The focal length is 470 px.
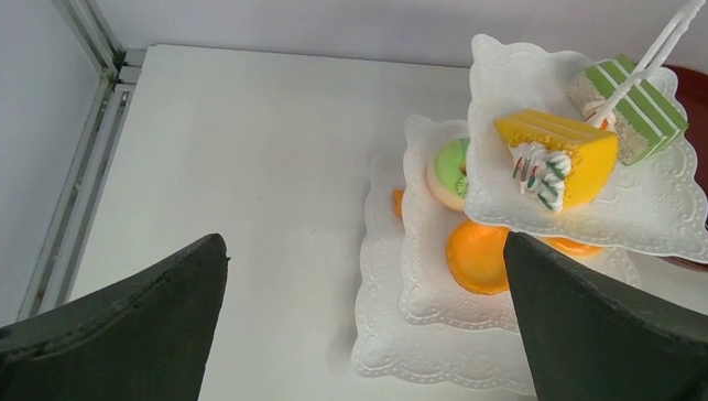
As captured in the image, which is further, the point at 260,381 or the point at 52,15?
the point at 52,15

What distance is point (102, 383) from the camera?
0.271 feet

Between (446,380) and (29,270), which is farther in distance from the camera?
(29,270)

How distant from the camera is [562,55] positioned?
0.32 meters

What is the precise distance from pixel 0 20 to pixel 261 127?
0.27 meters

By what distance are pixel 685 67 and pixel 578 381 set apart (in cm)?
70.1

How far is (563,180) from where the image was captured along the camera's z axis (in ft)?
0.82

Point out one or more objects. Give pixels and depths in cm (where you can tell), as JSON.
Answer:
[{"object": "yellow slice", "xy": [557, 147], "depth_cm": 25.0}, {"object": "green ring pastry", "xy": [446, 164]}, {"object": "green-striped slice", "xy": [634, 112], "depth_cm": 27.9}, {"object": "orange round", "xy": [477, 258], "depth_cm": 36.4}]

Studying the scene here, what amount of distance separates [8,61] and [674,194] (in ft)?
1.94

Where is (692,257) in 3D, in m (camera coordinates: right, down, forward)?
(0.188, 0.032, 0.255)

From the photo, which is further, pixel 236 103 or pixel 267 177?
pixel 236 103

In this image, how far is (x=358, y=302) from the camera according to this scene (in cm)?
49.0

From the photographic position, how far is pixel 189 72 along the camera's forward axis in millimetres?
616

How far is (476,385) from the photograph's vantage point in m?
0.47

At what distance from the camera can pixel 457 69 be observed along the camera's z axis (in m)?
0.64

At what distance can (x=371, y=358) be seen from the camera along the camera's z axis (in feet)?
1.54

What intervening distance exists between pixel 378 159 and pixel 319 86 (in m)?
0.13

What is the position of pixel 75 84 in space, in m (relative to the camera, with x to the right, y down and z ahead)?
(-0.347, -0.145, 0.595)
